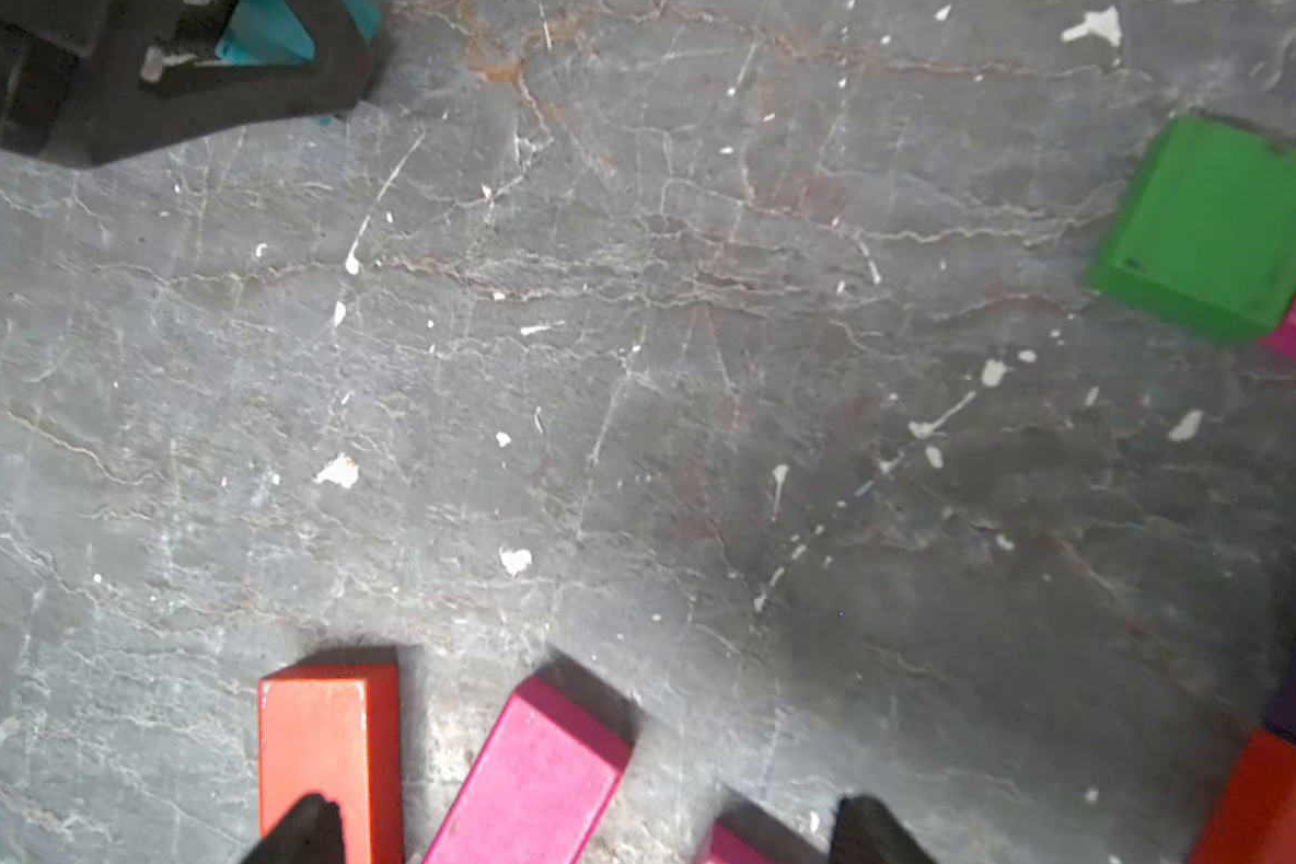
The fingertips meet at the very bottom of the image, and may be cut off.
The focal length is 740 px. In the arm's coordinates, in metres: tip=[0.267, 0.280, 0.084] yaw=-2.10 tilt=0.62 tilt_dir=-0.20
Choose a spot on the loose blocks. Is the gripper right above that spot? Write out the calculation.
Loose blocks: pixel (505, 842)
Where the gripper would land: (673, 691)
Error right in the image ≈ -0.034 m
Error up in the image ≈ -0.029 m
Image right, in the arm's axes = (cos(yaw), sin(yaw)) = (cos(-2.10), sin(-2.10)) = (-0.505, -0.863)
Image up, in the arm's axes = (-sin(yaw), cos(yaw)) = (0.863, -0.505)
Move = error right × image right + error up × image up = -0.034 × (-0.505, -0.863) + (-0.029) × (0.863, -0.505) = (-0.008, 0.044) m
Goal = tip + move = (0.267, 0.280) + (-0.008, 0.044) = (0.259, 0.324) m
Distance to move = √((-0.008)² + 0.044²) = 0.045 m
Lined up (within 0.02 m)? 0.045 ≥ 0.02, so no
